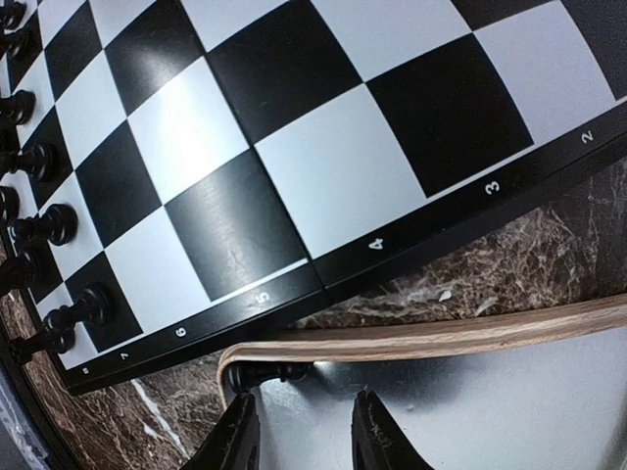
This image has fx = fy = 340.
- the small black pawn at [57, 225] horizontal side vs hand: left
- fingertip-to-board at [266, 156] distance (cm): 7.3
- the small black pawn at [57, 225] forward separation from the jaw tips along the gripper's pointing direction (cm): 2.7
- tool tip to the tiny pawn at [92, 308] (cm): 7.7
